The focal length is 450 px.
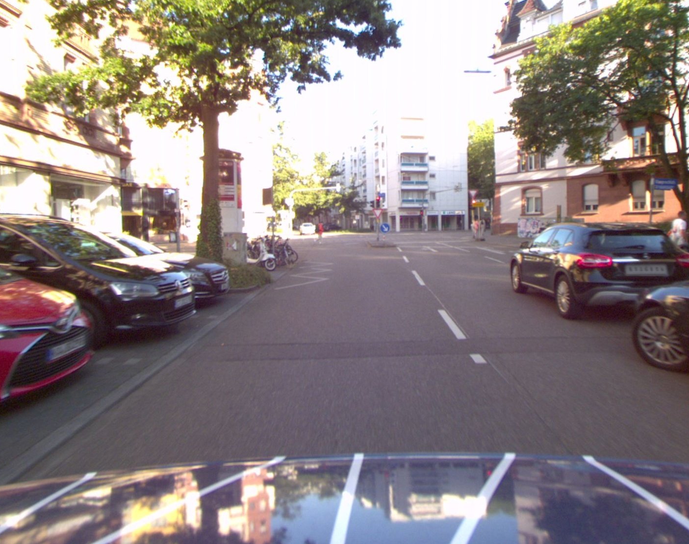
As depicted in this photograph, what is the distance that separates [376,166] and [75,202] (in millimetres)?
60554

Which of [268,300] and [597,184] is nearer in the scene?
[268,300]

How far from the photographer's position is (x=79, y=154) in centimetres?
1707

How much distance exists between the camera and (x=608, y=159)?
32.4 m

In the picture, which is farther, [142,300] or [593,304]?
[593,304]

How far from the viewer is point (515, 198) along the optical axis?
3963 cm

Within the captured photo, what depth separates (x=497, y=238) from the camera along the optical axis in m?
35.4

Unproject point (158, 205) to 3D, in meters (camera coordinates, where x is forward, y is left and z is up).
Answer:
(41.52, 16.95, 6.26)

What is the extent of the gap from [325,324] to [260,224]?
42.1 meters

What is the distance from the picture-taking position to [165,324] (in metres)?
6.04

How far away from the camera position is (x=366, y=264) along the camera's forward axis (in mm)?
17438

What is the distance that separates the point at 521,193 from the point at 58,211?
34916 mm

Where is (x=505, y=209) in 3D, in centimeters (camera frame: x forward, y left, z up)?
(4057, -1524, 589)

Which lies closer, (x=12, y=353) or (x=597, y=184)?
(x=12, y=353)

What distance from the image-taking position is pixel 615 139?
104 ft

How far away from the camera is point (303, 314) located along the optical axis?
8.50 meters

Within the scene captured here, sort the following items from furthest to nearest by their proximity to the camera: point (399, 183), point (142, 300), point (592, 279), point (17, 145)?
point (399, 183) > point (17, 145) > point (592, 279) > point (142, 300)

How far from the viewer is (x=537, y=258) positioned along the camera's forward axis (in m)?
8.16

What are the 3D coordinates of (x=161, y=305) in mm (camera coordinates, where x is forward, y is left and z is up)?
(6216, 2435, -421)

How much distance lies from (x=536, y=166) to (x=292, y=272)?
3569 centimetres

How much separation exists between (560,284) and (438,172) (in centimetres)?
6466

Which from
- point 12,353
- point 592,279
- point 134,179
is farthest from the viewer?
point 134,179

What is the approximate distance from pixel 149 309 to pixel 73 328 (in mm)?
1096
